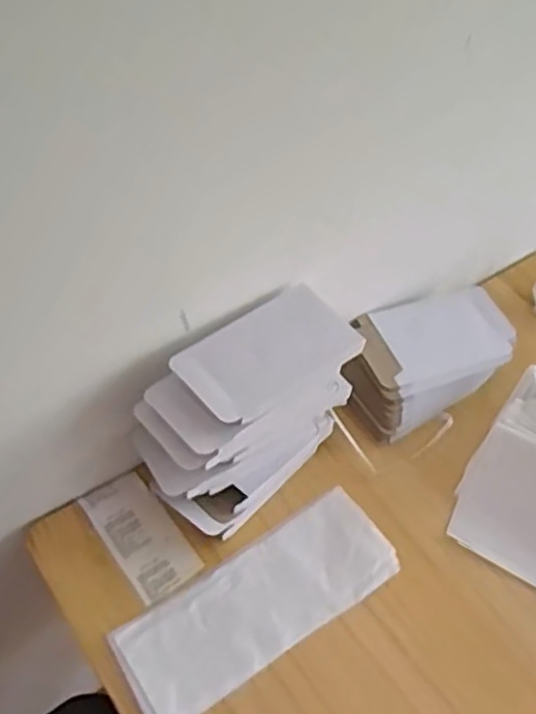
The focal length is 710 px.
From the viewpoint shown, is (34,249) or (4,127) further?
(34,249)

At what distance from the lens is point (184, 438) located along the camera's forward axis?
55.7cm

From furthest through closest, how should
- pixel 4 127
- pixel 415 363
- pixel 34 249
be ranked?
pixel 415 363
pixel 34 249
pixel 4 127

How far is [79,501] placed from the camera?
0.657m

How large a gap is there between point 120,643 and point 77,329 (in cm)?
25.5

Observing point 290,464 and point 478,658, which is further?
point 290,464

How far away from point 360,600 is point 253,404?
0.670 feet

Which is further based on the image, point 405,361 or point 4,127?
point 405,361

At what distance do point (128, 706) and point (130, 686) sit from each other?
1.4cm

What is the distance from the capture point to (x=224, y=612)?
0.603 meters

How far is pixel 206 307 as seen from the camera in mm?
599

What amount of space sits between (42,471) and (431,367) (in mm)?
388

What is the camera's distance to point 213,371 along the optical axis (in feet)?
1.902

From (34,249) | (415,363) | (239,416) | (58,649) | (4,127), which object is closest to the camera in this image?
(4,127)

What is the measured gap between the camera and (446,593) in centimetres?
63.0

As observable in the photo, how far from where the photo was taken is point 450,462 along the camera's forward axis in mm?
710

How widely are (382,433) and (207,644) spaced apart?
25.8 centimetres

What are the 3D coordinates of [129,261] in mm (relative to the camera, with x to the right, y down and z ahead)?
(-104, -71, 531)

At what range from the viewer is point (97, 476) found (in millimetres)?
653

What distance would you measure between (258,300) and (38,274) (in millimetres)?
210

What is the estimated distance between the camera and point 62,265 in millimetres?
491

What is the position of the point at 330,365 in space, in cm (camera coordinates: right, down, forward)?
(5.4, 0.7, 60.7)

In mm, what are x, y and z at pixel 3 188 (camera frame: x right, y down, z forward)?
(-155, -99, 416)
